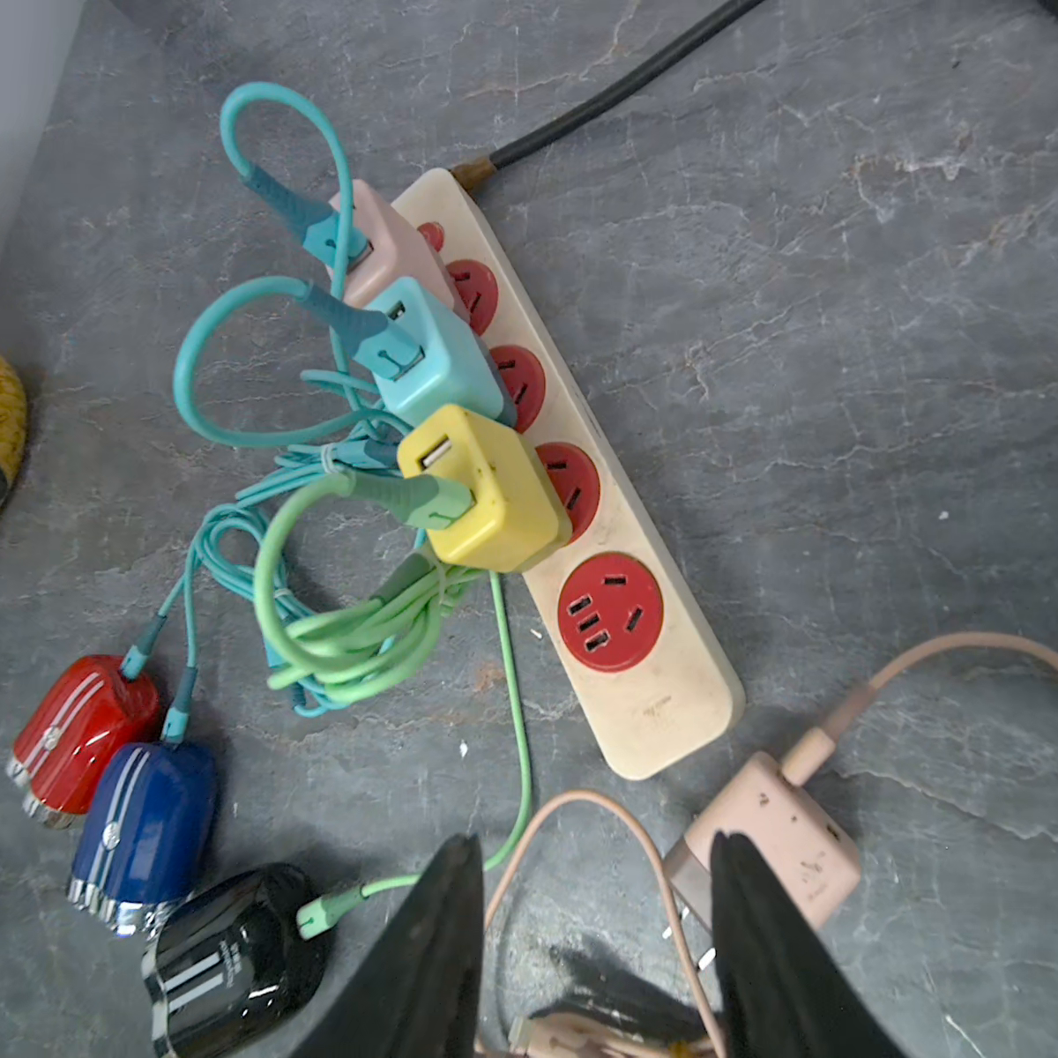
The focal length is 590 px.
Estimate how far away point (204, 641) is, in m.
0.300
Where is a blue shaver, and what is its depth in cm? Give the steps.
Location: (149, 823)
Opposite edges: (83, 821), (204, 852)
Size in the image = √((204 − 83)² + (852 − 821)²) = 125 px
Actual size ≈ 5.2 cm
Depth = focal length × actual size / size in the image = 590 × 5.2 / 125 = 24.5 cm
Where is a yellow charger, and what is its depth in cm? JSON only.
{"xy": [492, 498], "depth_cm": 16.1}
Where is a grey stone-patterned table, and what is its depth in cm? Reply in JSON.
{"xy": [958, 366], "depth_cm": 20.1}
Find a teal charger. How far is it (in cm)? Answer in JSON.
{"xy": [440, 366], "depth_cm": 17.6}
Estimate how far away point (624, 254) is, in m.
0.254
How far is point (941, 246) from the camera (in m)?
0.209
